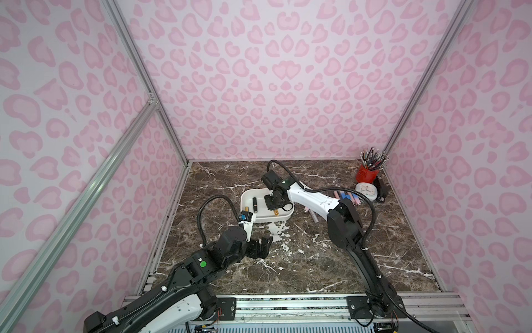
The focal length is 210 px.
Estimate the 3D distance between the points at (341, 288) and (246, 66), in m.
0.980
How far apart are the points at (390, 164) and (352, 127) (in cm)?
34.1
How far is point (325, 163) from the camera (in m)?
1.219
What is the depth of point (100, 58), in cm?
68.8
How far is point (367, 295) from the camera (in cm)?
68.0
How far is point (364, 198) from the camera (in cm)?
54.0
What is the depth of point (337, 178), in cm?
114.6
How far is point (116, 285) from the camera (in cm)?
74.6
